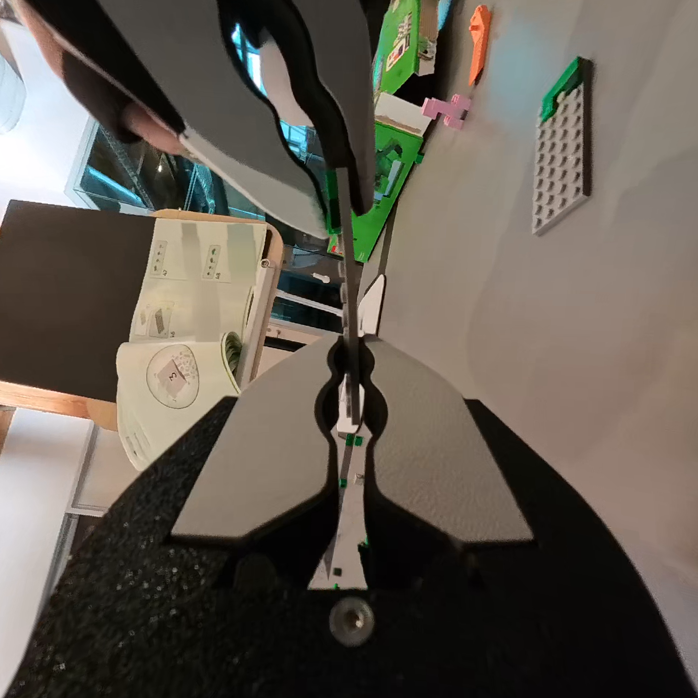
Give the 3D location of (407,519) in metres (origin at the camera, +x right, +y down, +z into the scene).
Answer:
(0.010, 0.031, 0.066)

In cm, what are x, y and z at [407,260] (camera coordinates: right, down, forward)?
(6.6, -10.0, 43.5)

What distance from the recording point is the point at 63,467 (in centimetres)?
335.8

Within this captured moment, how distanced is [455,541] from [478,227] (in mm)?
250

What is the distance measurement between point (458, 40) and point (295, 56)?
16.54 inches

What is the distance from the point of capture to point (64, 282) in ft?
1.849

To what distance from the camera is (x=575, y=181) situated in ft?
0.567

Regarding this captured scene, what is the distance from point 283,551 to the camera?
6.7 cm

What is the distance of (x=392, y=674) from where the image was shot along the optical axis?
1.70 inches

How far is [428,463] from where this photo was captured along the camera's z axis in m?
0.077

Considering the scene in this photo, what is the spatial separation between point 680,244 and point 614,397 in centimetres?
5.3

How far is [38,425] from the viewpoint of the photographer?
3.371 metres

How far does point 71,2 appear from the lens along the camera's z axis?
3.53 inches

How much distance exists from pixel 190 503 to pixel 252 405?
0.029 m

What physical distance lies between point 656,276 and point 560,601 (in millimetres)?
118

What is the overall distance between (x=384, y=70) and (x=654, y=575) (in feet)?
1.751

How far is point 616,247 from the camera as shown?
0.476ft

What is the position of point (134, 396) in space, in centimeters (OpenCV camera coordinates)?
(-28.4, 6.5, 48.6)
